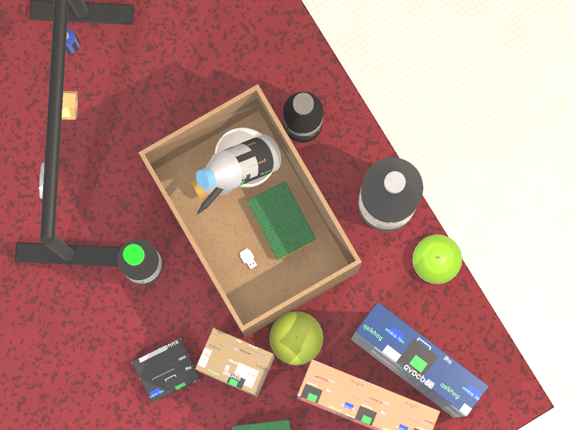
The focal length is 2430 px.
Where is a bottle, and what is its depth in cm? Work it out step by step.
Position in the image: (303, 117)
Edges: (283, 117), (322, 117)
Span in the image = 322 − 283 = 39 px
Actual span ≈ 5.7 cm
Distance from the camera = focal length × actual span ÷ span in the image = 2430 × 5.7 ÷ 39 = 355.2 cm
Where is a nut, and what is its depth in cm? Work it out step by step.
Position in the image: (69, 105)
Edges: (69, 91), (69, 119)
Span in the image = 119 − 91 = 28 px
Actual span ≈ 4.1 cm
Distance from the camera = focal length × actual span ÷ span in the image = 2430 × 4.1 ÷ 28 = 355.8 cm
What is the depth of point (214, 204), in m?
3.733
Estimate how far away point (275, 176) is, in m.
3.737
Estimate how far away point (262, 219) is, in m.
3.702
